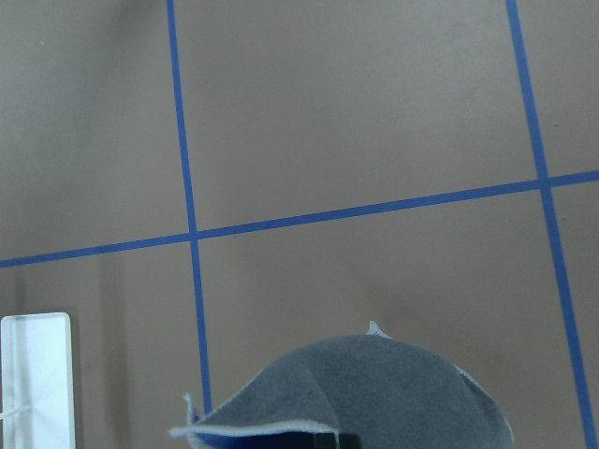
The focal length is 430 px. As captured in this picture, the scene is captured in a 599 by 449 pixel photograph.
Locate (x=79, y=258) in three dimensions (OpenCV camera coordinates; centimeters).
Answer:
(-29.3, 4.7, 57.3)

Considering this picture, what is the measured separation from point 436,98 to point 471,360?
0.279m

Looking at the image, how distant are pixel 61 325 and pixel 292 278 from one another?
1.051ft

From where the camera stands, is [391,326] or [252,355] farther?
[252,355]

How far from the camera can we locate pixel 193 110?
0.548m

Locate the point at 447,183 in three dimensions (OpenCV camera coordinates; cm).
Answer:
(15.7, -4.2, 46.1)

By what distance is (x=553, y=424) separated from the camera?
0.416 metres

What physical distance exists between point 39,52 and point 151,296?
39.6 centimetres

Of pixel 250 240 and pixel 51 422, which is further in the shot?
pixel 51 422

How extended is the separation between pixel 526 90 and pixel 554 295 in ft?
0.693

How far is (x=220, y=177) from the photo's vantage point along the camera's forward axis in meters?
0.530

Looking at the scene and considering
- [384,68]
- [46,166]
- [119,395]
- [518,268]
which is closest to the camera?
[518,268]

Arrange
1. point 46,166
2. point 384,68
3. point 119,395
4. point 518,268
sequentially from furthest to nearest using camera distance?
point 46,166
point 119,395
point 384,68
point 518,268

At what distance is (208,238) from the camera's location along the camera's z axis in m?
0.527

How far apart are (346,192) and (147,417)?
0.364 meters

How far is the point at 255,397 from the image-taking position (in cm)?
18.2

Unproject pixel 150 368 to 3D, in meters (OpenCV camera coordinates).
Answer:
(-0.185, 0.178, 0.532)

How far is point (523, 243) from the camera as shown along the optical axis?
0.437 m

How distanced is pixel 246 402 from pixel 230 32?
487 mm

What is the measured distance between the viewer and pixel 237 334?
50.7 centimetres

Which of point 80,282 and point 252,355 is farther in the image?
point 80,282

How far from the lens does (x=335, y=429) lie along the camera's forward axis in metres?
0.161

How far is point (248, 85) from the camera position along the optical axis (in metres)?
0.532
